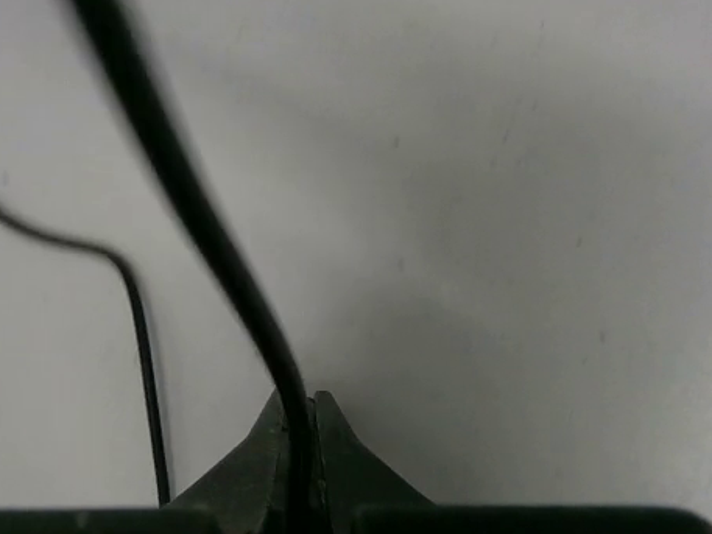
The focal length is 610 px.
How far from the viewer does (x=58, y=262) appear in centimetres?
19.0

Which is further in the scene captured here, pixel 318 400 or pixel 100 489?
pixel 100 489

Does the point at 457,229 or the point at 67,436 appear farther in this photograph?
the point at 67,436

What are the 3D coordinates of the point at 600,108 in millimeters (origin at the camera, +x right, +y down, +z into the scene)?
(48, -31, 128)

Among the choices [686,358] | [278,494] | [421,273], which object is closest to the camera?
[278,494]

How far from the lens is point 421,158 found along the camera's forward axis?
143 millimetres

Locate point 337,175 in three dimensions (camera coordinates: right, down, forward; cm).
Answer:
(-0.5, -2.2, 15.1)

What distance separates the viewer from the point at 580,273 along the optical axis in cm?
12.8

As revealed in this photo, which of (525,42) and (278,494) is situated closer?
(278,494)

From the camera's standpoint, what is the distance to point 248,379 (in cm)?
16.0

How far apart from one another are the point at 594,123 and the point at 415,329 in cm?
5.6

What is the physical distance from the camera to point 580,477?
0.415ft

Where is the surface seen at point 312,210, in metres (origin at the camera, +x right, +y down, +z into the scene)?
(-0.011, -0.014, 0.153)

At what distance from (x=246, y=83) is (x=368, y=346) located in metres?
0.076

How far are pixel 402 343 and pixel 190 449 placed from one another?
7.1 cm

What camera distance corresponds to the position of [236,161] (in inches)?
6.43

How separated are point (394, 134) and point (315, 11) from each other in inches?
1.53

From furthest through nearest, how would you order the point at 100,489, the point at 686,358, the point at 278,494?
the point at 100,489, the point at 686,358, the point at 278,494

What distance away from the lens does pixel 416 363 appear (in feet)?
0.463

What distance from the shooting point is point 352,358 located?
14.8 cm

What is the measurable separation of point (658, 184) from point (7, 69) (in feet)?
0.658

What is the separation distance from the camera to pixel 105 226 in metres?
0.182
